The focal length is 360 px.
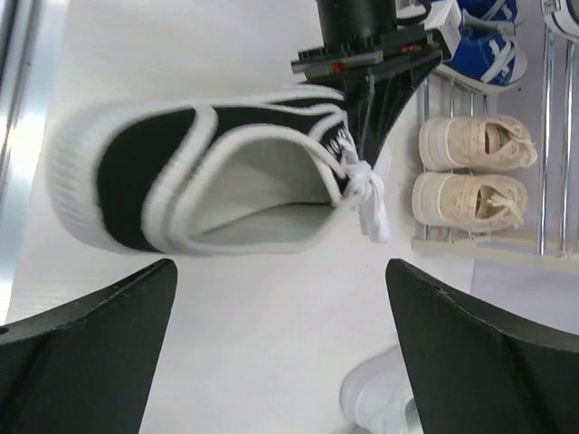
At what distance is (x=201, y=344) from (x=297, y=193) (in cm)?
26.6

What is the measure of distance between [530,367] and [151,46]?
0.400 m

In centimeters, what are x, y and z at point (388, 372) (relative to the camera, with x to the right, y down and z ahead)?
(14.3, 22.0, 50.8)

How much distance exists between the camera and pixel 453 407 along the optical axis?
91 millimetres

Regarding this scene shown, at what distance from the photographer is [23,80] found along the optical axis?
0.997 feet

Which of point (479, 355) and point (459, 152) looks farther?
point (459, 152)

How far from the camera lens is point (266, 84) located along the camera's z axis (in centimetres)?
42.5

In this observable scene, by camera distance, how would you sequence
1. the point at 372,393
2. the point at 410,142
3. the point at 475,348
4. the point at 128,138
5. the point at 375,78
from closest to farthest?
the point at 475,348 → the point at 128,138 → the point at 375,78 → the point at 372,393 → the point at 410,142

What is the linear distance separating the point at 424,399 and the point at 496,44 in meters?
0.568

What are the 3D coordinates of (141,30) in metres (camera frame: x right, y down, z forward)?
(-0.147, -0.189, 0.350)

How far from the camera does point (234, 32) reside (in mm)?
400

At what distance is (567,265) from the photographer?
15.62 inches

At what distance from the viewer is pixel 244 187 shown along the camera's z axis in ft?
0.658

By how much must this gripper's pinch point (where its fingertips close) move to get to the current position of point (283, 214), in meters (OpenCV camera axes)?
(0.000, -0.023, 0.056)

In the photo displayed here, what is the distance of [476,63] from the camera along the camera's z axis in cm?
52.4

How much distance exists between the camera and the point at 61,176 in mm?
147

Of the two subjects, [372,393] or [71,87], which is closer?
[71,87]

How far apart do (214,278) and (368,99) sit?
26.2cm

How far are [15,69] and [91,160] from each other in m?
0.244

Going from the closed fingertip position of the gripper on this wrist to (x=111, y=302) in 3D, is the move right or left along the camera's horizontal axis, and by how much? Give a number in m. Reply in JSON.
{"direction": "left", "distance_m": 0.044}

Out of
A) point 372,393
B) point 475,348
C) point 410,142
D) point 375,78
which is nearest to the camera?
point 475,348

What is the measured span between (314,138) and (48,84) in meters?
0.266

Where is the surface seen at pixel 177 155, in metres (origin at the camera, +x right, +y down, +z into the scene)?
(-0.047, -0.027, 0.148)

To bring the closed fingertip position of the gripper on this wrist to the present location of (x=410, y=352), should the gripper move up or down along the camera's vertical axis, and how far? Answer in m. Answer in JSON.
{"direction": "down", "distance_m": 0.026}

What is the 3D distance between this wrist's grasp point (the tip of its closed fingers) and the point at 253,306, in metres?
0.299

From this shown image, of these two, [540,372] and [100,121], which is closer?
[540,372]

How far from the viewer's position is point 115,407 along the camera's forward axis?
0.096 metres
